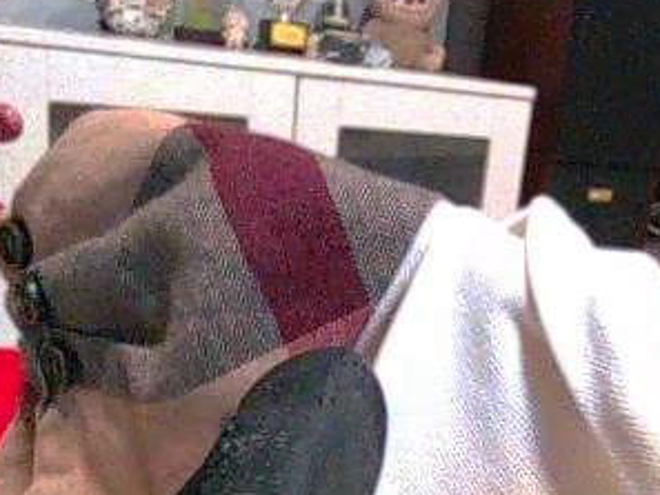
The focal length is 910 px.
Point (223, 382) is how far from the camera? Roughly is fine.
~18cm
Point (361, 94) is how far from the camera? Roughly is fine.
~128cm
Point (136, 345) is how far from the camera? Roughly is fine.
~19cm
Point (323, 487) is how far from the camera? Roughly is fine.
~8cm
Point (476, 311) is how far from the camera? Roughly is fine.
~14cm
